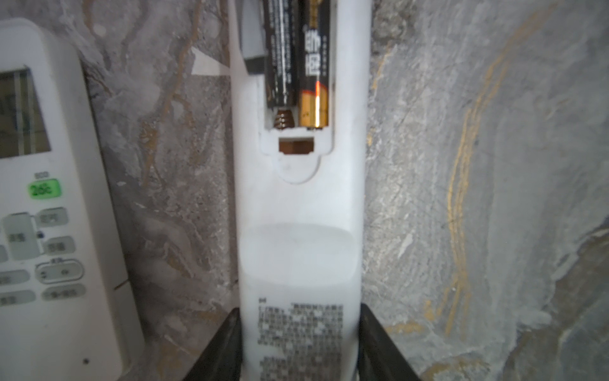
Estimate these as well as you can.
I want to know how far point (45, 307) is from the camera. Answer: 8.4 centimeters
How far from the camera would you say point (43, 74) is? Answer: 7.4 centimeters
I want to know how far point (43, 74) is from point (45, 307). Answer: 8.3 centimeters
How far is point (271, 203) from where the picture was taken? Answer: 7.8 centimeters
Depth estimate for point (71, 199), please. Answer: 8.0 centimeters
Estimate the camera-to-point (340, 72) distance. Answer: 7.1 centimeters
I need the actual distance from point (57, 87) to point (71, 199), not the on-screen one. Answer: 3.7 centimeters
